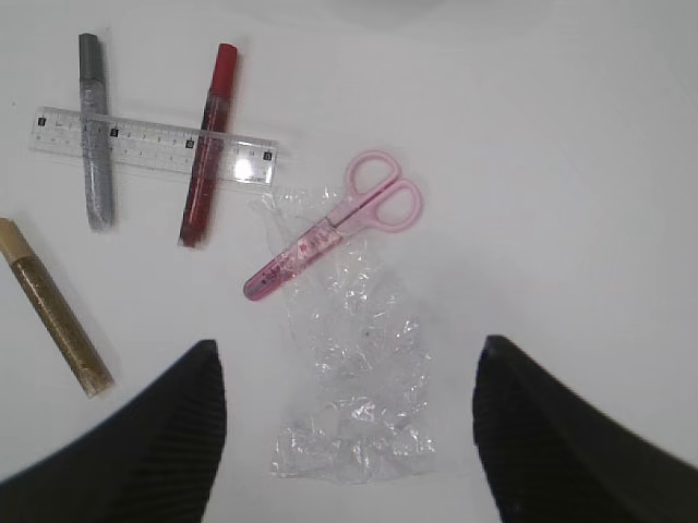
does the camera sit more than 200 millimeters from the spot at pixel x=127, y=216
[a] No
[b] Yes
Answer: b
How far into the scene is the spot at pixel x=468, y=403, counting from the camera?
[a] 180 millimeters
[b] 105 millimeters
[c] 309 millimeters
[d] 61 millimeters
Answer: c
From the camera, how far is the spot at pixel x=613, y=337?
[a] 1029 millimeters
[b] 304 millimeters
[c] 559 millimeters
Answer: b
